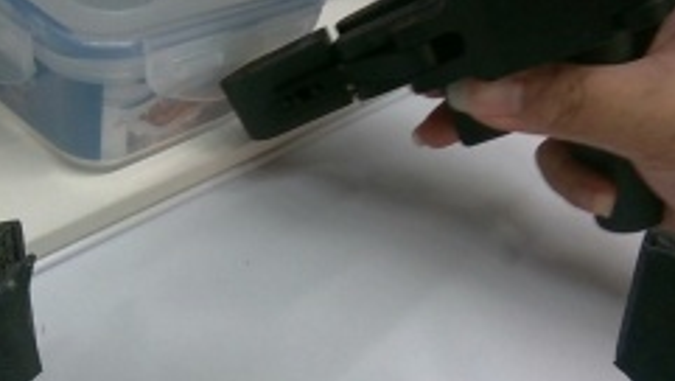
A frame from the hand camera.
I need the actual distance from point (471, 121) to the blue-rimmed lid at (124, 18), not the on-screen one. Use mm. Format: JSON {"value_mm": 117}
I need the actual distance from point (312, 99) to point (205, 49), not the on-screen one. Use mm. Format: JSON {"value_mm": 39}
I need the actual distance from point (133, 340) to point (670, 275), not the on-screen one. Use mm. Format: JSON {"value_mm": 138}
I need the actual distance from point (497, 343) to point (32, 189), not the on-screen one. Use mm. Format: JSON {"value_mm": 163}
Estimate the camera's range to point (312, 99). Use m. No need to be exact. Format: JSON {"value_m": 0.20}
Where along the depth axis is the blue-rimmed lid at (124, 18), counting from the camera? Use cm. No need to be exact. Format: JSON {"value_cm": 18}
